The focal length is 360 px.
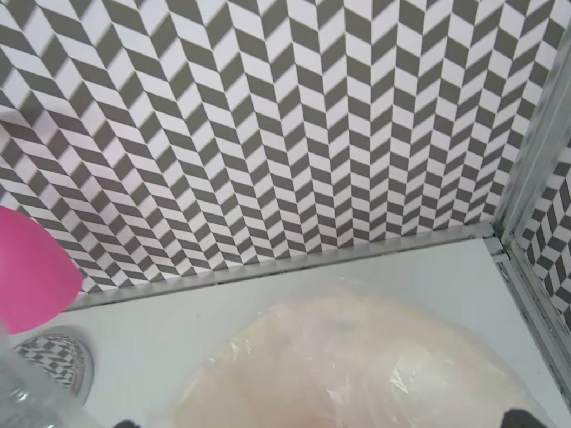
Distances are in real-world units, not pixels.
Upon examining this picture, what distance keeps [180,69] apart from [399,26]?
0.635 feet

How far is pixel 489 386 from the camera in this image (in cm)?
17.9

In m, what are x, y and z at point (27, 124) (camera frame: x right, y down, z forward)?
(-0.243, -0.078, 0.357)

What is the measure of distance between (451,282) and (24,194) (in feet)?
1.764

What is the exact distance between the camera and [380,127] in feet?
1.260

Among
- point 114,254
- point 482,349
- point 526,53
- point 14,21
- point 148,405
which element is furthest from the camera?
point 114,254

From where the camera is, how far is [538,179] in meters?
0.424

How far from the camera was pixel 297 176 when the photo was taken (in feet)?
1.385

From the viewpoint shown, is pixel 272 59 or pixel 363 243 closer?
pixel 272 59

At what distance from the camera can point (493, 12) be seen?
309mm

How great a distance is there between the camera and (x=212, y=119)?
1.197ft

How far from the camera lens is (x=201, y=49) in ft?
1.047

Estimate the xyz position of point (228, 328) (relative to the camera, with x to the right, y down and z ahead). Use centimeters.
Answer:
(-7.5, 14.7, 49.1)

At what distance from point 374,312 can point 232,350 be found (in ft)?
0.282

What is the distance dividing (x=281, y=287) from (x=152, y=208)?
0.206 m

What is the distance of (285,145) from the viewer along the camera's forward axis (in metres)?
0.391

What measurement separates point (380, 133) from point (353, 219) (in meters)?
0.124

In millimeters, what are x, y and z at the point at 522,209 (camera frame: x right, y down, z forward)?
(312, -4, 465)

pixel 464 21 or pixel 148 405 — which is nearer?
pixel 464 21

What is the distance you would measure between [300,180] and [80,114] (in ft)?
0.755

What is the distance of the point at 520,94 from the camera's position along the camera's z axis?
0.365 metres

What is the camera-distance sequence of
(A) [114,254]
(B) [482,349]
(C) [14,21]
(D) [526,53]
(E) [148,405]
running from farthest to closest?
(A) [114,254], (E) [148,405], (D) [526,53], (C) [14,21], (B) [482,349]

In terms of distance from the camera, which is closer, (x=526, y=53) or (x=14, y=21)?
(x=14, y=21)
